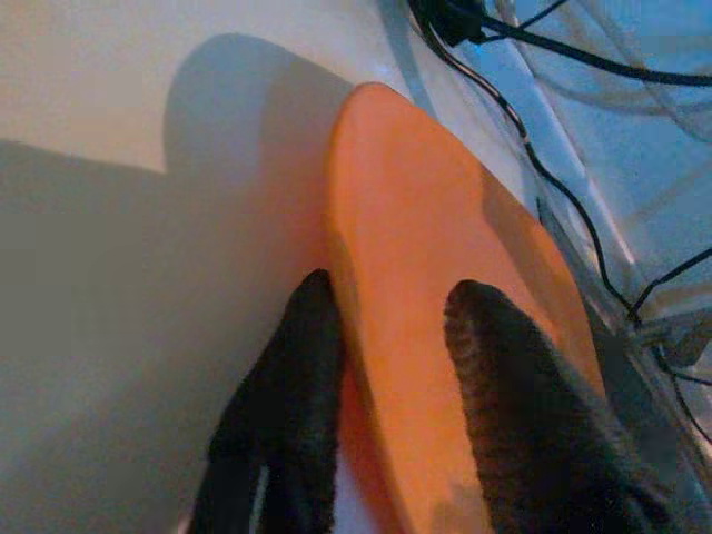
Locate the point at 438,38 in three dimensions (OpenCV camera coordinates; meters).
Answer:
(0.056, -0.165, 0.314)

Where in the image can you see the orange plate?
(444, 255)

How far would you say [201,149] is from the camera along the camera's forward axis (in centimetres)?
10.7

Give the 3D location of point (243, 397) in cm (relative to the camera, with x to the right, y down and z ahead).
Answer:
(-1.7, 1.9, 6.7)

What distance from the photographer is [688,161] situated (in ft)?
1.340

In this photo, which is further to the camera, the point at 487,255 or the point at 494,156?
the point at 494,156

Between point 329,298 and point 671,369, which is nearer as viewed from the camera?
point 329,298

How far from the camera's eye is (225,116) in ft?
0.387

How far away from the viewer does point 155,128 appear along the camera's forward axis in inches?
3.88

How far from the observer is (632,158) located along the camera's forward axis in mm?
419

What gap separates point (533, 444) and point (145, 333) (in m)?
0.067

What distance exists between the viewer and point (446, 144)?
0.680ft

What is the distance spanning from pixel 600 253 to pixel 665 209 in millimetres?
73

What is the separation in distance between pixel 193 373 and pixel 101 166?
1.71 inches

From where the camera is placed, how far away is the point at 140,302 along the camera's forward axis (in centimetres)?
8.3

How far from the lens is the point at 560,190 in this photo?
0.433 m

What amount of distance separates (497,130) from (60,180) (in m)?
0.326

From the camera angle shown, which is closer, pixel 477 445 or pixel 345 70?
pixel 477 445
